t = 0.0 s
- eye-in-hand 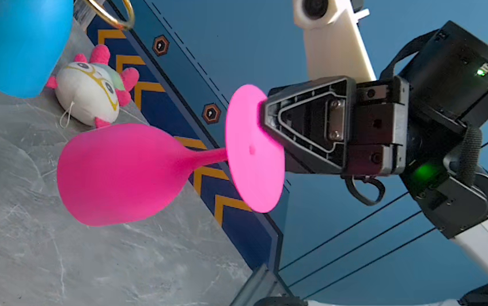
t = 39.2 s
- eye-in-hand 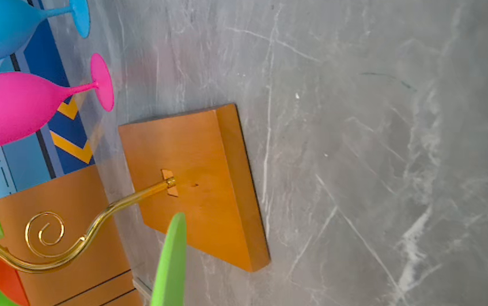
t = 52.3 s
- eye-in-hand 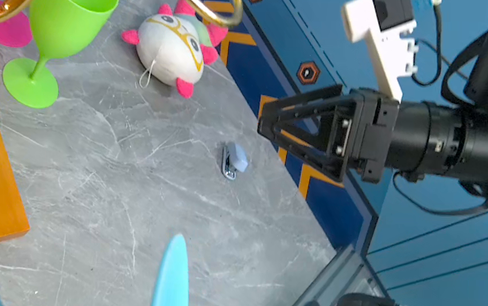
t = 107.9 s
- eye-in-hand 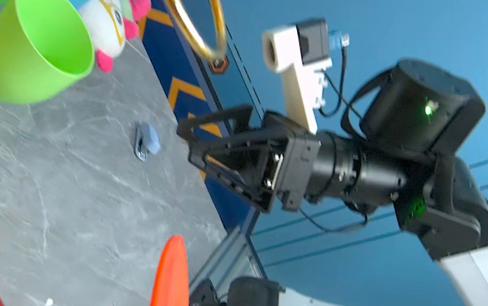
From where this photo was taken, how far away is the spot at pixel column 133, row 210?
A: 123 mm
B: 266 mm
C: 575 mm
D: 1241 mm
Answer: C: 575 mm
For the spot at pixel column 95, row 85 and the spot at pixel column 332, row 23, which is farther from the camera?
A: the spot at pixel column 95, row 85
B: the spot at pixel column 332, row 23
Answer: B: the spot at pixel column 332, row 23
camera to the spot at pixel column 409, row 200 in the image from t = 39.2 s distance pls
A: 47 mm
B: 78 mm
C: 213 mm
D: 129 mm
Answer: C: 213 mm
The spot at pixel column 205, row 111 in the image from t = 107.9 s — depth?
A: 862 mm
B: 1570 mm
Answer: A: 862 mm
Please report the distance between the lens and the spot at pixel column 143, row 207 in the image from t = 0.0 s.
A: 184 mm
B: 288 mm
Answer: B: 288 mm
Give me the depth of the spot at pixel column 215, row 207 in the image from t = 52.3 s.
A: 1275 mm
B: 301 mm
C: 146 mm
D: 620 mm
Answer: D: 620 mm
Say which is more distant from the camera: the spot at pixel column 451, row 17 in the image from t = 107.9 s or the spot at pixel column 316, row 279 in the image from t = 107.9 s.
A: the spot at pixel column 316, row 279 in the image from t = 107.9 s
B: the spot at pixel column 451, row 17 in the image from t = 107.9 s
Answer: A: the spot at pixel column 316, row 279 in the image from t = 107.9 s
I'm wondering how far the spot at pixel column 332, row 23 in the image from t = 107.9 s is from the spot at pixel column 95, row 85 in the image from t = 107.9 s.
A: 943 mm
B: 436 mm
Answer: B: 436 mm
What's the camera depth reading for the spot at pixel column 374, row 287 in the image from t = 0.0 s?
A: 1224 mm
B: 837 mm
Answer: B: 837 mm
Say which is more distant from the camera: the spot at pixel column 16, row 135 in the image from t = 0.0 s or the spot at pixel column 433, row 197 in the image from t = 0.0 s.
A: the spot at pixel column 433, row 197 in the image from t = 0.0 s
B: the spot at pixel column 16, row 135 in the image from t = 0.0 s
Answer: B: the spot at pixel column 16, row 135 in the image from t = 0.0 s
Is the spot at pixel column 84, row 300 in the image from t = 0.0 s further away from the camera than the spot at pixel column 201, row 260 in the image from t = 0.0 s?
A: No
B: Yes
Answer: A: No
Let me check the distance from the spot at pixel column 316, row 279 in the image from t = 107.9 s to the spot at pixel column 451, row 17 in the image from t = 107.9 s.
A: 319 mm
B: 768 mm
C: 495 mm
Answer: C: 495 mm
